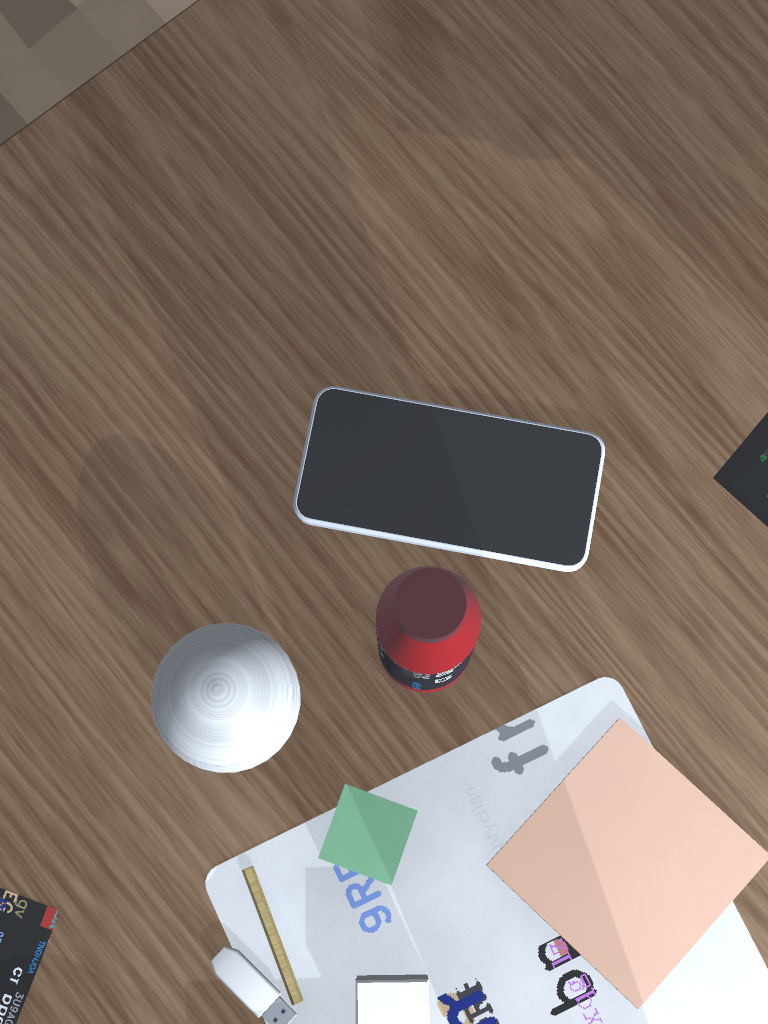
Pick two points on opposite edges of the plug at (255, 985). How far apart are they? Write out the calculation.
Physical size ≈ 1.5 cm
Opposite edges: (241, 1000), (264, 977)
Size in the image = √((264 - 241)² + (1000 - 977)²) = 33 px
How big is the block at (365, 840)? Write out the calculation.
Physical size ≈ 3.6 cm
Opposite edges: (355, 871), (381, 797)
Size in the image = √((381 - 355)² + (871 - 797)²) = 78 px
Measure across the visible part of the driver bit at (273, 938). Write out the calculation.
Physical size ≈ 6.7 cm
Opposite edges: (247, 868), (297, 1002)
Size in the image = √((297 - 247)² + (1002 - 868)²) = 143 px
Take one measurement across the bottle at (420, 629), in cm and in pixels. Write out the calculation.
Physical size ≈ 4.5 cm
Opposite edges: (376, 629), (479, 629)
Size in the image = 479 - 376 = 103 px
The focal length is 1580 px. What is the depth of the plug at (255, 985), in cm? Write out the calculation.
Distance = focal length · physical size / size in the image = 1580 · 1.5 / 33 = 71.8 cm
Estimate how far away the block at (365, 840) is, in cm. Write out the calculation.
Distance = focal length · physical size / size in the image = 1580 · 3.6 / 78 = 72.9 cm
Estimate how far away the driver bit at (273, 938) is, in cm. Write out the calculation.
Distance = focal length · physical size / size in the image = 1580 · 6.7 / 143 = 74.0 cm
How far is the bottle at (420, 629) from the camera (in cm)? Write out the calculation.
Distance = focal length · physical size / size in the image = 1580 · 4.5 / 103 = 69.0 cm
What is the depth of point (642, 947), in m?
0.752
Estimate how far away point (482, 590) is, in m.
0.796
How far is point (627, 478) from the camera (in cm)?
80.8
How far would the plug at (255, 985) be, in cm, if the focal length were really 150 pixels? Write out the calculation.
Distance = focal length · physical size / size in the image = 150 · 1.5 / 33 = 6.8 cm
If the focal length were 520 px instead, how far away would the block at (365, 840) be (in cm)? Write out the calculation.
Distance = focal length · physical size / size in the image = 520 · 3.6 / 78 = 24.0 cm
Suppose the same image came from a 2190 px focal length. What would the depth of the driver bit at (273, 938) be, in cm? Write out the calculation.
Distance = focal length · physical size / size in the image = 2190 · 6.7 / 143 = 102.6 cm
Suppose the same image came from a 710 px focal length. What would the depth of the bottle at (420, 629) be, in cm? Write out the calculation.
Distance = focal length · physical size / size in the image = 710 · 4.5 / 103 = 31.0 cm
